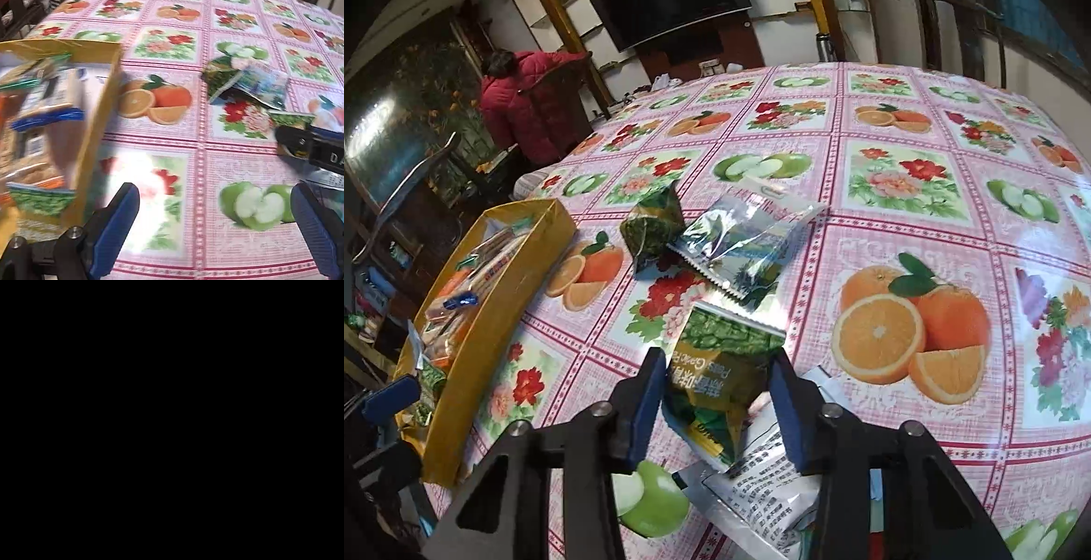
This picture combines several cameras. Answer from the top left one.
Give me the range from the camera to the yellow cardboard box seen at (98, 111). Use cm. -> about 20.2 cm
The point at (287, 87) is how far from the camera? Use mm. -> about 284 mm
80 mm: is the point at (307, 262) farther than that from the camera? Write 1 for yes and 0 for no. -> 1
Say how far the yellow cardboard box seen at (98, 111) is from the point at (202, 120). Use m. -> about 0.111 m
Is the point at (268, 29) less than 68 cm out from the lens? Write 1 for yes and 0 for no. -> 1
